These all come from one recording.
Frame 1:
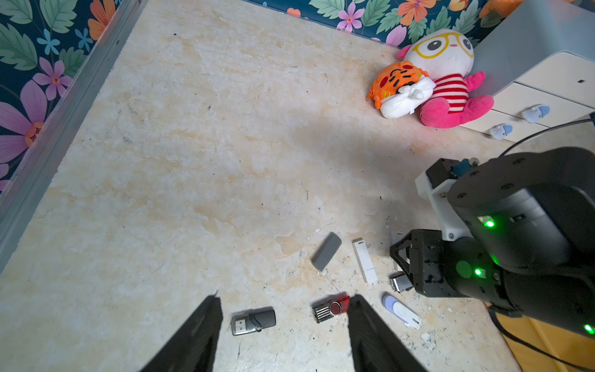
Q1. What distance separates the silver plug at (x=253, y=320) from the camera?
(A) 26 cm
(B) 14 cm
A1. (A)

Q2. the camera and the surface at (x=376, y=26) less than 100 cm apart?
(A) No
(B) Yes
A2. (B)

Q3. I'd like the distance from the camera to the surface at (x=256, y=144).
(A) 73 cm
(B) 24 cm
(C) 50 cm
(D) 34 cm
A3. (D)

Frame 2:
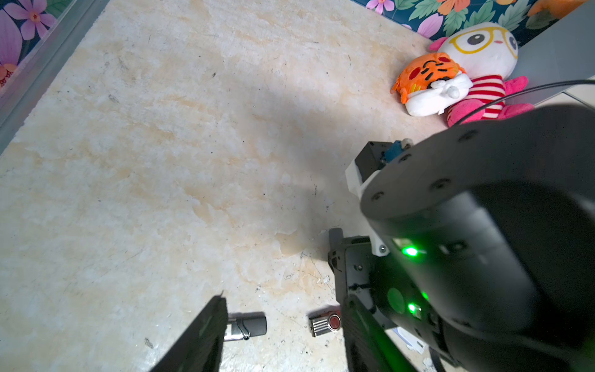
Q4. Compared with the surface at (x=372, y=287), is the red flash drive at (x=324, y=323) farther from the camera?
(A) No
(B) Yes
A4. (B)

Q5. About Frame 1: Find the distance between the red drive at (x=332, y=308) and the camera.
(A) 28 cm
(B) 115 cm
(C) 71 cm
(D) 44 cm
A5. (A)

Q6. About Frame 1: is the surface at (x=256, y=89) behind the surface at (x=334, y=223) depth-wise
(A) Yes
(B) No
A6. (A)

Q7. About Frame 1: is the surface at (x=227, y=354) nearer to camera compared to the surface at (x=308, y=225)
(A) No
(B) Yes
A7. (B)

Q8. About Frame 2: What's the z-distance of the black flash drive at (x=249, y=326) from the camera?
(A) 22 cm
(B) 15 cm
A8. (A)

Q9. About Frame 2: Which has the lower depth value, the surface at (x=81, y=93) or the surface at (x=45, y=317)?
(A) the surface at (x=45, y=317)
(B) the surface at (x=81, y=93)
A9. (A)

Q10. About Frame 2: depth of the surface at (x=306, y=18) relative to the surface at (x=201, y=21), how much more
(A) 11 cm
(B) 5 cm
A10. (B)

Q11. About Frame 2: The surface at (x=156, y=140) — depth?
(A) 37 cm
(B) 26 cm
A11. (B)

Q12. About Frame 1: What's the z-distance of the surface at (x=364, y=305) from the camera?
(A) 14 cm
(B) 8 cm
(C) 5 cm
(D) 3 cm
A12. (B)

